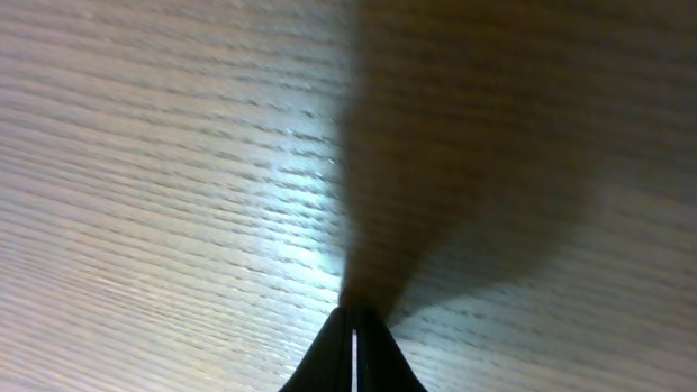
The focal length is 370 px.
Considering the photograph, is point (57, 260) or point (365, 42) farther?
point (57, 260)

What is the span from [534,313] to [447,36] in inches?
2.49

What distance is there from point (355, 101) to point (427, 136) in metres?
0.01

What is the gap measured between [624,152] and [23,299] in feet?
0.60

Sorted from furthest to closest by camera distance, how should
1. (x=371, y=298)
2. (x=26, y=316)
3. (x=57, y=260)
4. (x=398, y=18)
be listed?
(x=26, y=316) > (x=57, y=260) > (x=371, y=298) > (x=398, y=18)

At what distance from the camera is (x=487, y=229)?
0.07 m

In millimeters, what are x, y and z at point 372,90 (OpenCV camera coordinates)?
(4, -19, 67)

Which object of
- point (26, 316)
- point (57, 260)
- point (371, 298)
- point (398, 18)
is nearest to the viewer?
point (398, 18)

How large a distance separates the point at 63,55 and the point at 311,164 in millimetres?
58

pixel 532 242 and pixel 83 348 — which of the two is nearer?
pixel 532 242

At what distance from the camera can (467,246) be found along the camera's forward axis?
0.255 ft

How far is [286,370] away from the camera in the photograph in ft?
0.37

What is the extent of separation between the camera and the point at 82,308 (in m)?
0.12

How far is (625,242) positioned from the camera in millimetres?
69

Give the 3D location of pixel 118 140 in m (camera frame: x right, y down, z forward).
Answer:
(-0.054, -0.013, 0.086)

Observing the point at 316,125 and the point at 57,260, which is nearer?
the point at 316,125

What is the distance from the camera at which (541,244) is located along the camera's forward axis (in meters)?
0.07

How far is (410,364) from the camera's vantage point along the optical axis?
0.326ft

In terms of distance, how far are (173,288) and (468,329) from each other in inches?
3.26

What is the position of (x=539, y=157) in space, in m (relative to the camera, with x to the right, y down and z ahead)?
(0.034, -0.007, 0.065)

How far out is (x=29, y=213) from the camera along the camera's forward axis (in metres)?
0.11

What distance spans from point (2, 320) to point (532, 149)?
191 millimetres

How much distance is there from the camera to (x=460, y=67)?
6.1 cm
